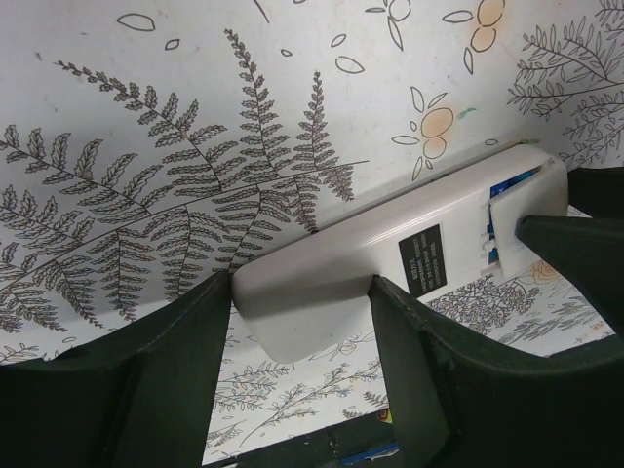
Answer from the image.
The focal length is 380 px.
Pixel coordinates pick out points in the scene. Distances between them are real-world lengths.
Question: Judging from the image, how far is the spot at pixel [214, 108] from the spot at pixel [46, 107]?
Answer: 4.4cm

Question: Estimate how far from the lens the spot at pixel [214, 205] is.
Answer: 13.2cm

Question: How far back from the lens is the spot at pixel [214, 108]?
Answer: 11.3cm

